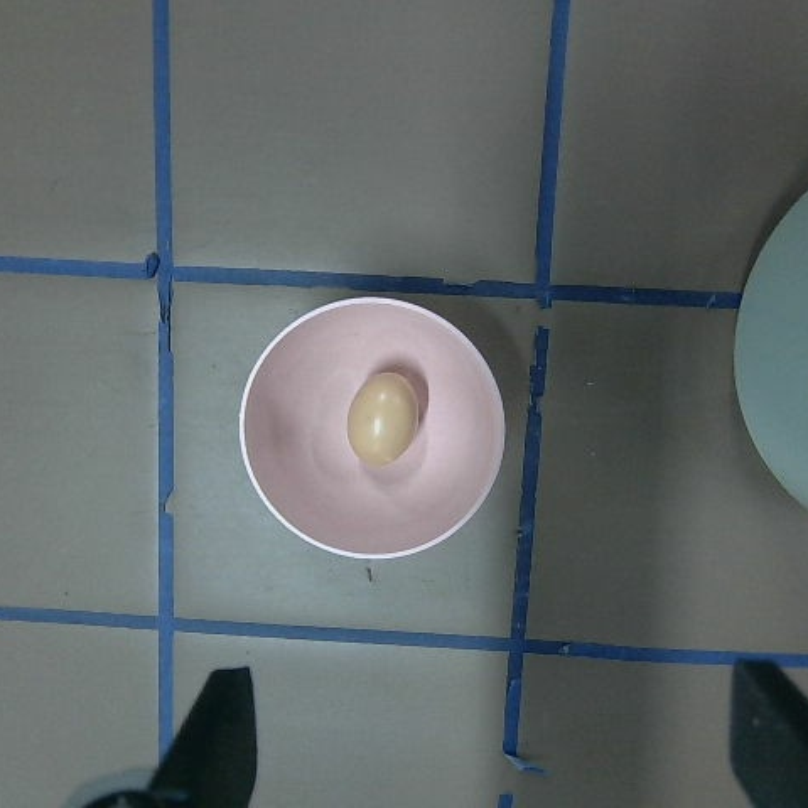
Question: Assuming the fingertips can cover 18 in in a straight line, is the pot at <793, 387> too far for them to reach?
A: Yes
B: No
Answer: B

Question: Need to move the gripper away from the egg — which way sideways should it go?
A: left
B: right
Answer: B

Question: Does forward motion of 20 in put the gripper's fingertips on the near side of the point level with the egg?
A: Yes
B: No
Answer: B

